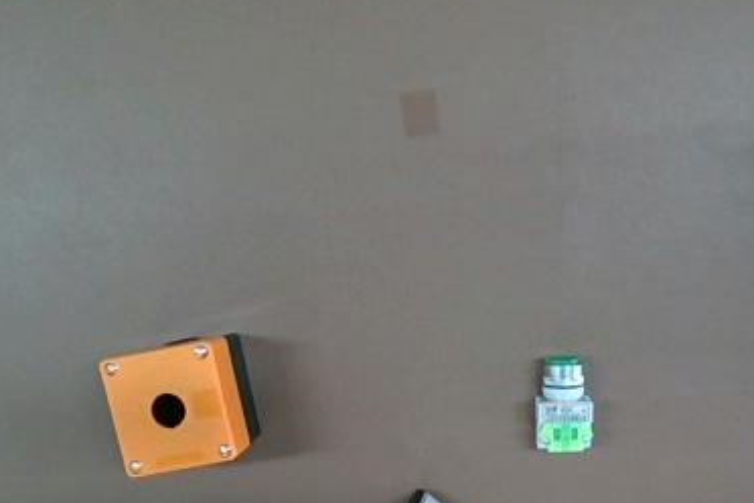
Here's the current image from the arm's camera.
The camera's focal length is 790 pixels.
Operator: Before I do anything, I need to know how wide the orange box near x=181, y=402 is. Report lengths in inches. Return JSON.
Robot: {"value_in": 3.3}
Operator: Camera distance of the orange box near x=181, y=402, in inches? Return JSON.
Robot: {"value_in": 19.6}
